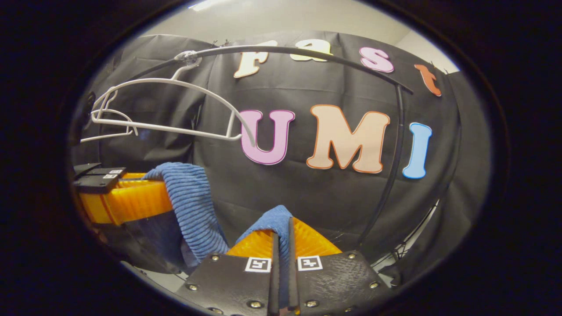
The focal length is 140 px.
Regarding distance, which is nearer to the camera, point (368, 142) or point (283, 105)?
point (368, 142)

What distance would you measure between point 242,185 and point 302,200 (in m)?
0.311

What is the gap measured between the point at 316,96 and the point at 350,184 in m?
0.454

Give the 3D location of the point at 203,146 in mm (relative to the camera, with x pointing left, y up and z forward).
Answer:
(475, 104, 748)

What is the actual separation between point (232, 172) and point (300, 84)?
0.604 meters

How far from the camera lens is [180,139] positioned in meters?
0.635

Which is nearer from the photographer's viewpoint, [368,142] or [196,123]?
[368,142]

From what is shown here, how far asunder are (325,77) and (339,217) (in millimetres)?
744

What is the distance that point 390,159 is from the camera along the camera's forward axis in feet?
1.605

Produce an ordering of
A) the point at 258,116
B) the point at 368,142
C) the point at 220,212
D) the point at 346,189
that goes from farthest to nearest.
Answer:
the point at 220,212, the point at 258,116, the point at 346,189, the point at 368,142

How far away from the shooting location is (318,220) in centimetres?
59.7

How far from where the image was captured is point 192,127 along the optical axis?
2.395ft

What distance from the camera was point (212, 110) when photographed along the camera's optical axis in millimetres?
713

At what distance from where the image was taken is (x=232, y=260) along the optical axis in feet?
0.193

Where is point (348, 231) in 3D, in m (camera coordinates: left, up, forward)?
(-0.332, -0.400, 0.561)

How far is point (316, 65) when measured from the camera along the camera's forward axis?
1.708ft

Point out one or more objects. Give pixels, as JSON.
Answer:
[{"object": "black rail", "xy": [308, 52]}, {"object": "blue garment", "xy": [193, 206]}, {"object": "bare white hanger", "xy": [176, 107]}]

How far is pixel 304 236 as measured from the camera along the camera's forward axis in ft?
0.322
